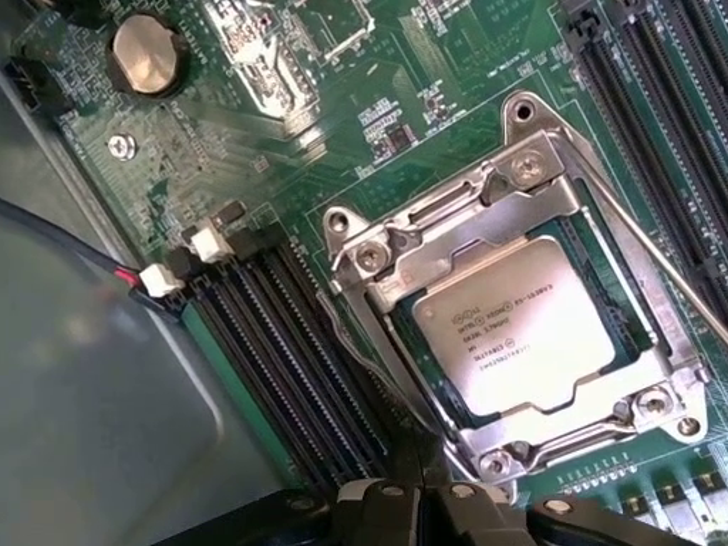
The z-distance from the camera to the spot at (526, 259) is 14.1 cm.
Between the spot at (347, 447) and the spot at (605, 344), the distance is 8.4 cm.
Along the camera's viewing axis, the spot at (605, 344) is 14.2 cm out.
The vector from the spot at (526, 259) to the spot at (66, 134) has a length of 14.3 cm.
